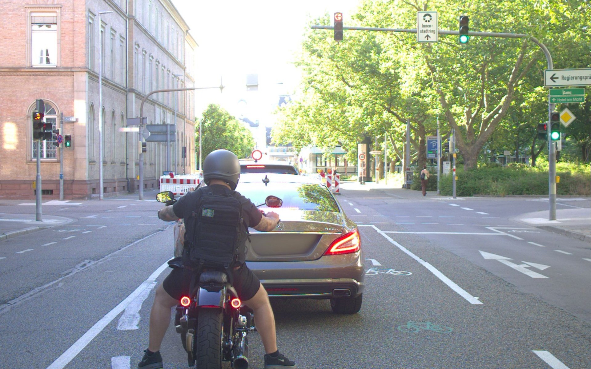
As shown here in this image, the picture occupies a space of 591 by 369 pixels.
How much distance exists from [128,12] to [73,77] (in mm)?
10409

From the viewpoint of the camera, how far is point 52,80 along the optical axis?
48334mm

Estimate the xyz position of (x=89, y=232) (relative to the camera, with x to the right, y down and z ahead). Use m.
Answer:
(-4.88, 1.24, 25.18)

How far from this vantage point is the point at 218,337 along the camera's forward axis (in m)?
6.71

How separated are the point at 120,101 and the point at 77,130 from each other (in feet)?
23.5

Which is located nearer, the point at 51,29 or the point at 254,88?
the point at 51,29

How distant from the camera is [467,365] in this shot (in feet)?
26.7

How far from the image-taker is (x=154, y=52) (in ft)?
217

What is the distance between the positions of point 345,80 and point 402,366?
7219 centimetres

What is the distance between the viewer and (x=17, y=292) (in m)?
13.2

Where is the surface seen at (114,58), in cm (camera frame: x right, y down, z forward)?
(-913, -621, 5380)

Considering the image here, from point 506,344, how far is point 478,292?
381cm

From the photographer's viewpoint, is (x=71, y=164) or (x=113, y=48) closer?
(x=71, y=164)

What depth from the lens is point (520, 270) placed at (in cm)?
1597

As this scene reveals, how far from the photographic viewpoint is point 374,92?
71.3 meters

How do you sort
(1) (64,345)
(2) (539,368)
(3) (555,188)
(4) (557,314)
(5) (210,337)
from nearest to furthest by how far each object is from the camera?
1. (5) (210,337)
2. (2) (539,368)
3. (1) (64,345)
4. (4) (557,314)
5. (3) (555,188)

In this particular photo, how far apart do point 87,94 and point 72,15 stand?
3.63 metres

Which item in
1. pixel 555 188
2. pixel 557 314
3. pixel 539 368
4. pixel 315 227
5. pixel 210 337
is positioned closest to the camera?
pixel 210 337

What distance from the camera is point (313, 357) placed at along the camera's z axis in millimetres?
8429

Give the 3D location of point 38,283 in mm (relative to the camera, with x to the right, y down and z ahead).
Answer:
(-3404, 1372, 14089)

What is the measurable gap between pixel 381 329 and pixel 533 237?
14971mm

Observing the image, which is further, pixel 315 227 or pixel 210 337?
pixel 315 227

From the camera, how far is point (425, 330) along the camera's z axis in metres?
9.89
